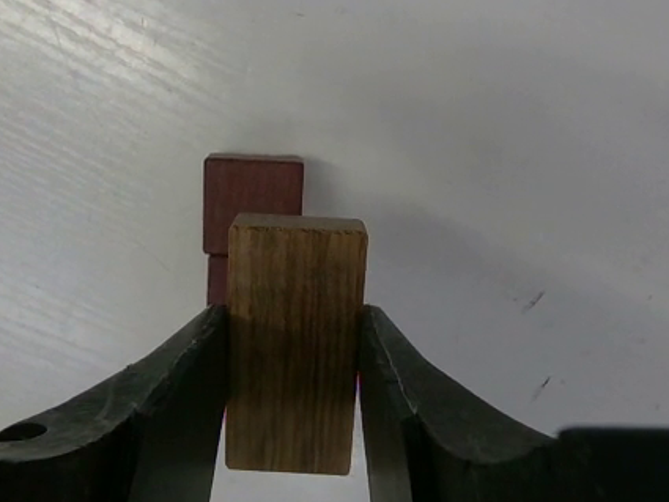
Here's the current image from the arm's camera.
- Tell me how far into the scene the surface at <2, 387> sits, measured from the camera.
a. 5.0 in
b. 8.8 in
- b
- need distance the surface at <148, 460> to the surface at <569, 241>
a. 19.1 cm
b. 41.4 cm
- a
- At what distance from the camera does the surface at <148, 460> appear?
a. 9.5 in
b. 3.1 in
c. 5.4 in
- b
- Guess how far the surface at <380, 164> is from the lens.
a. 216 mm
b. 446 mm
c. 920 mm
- a
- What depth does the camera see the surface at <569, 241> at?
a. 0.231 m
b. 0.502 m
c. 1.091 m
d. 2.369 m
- a
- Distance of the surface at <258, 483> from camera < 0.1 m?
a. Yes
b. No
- b
